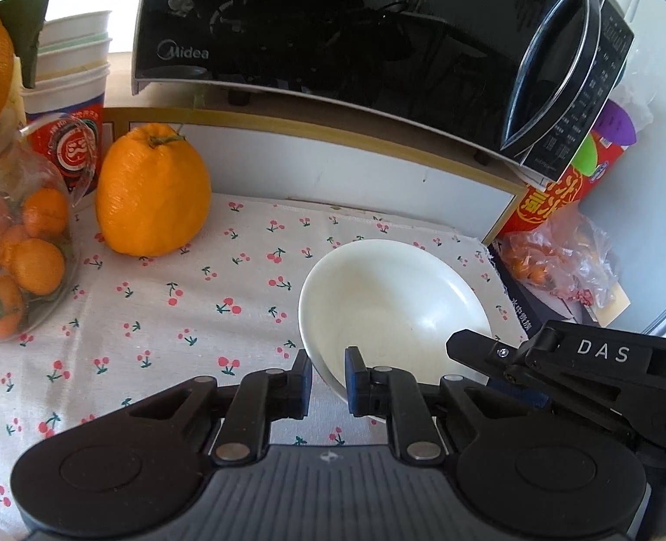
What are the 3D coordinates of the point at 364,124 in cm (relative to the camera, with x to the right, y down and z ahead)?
(3.3, -15.5, 31.8)

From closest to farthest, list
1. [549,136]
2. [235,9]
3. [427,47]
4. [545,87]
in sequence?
[235,9]
[427,47]
[545,87]
[549,136]

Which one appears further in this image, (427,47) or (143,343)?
(427,47)

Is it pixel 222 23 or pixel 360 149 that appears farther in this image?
pixel 360 149

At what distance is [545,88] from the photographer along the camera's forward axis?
0.765ft

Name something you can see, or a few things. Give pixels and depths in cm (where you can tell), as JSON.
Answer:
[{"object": "red package", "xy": [557, 189]}, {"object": "cherry-print cloth", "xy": [177, 299], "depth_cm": 21.2}, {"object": "black microwave", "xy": [373, 46], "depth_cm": 20.5}, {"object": "white bowl", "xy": [395, 303], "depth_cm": 20.5}]

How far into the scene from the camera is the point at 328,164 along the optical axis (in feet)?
1.050

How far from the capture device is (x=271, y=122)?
0.278 m

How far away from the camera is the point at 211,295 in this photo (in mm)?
224

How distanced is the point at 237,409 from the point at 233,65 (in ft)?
0.743

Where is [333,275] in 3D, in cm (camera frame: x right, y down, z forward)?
(0.0, 0.3, 18.5)

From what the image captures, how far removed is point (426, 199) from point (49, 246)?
37.9cm

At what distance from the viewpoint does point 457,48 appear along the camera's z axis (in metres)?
0.212

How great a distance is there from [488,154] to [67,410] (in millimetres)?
491

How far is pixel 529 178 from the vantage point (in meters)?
0.386

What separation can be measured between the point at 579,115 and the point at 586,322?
0.457 meters

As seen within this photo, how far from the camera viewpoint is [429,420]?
0.070 m

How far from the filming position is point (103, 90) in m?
0.188
